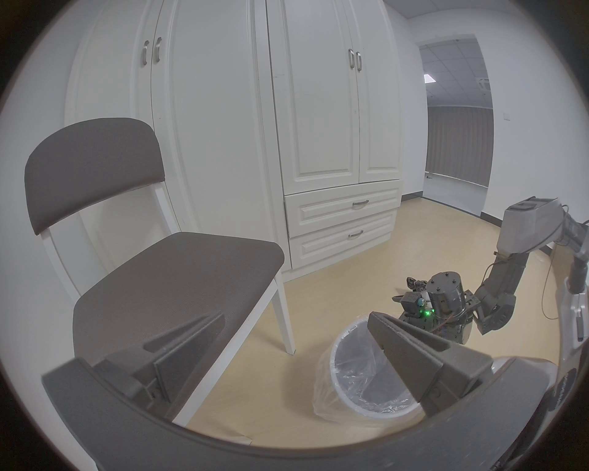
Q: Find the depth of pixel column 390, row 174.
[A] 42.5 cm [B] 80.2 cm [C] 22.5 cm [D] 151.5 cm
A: [B] 80.2 cm
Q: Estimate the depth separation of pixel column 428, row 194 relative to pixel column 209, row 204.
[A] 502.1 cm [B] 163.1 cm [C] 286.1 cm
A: [B] 163.1 cm
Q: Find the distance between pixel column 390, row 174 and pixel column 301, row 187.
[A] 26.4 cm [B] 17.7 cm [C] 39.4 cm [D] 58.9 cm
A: [D] 58.9 cm
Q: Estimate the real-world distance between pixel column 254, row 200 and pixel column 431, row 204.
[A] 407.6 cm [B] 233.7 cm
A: [B] 233.7 cm
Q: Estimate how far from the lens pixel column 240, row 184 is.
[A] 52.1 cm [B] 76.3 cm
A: [A] 52.1 cm
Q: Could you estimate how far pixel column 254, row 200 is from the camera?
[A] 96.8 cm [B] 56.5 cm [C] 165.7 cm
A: [B] 56.5 cm
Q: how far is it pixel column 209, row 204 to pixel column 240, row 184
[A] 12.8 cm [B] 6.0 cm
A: [A] 12.8 cm
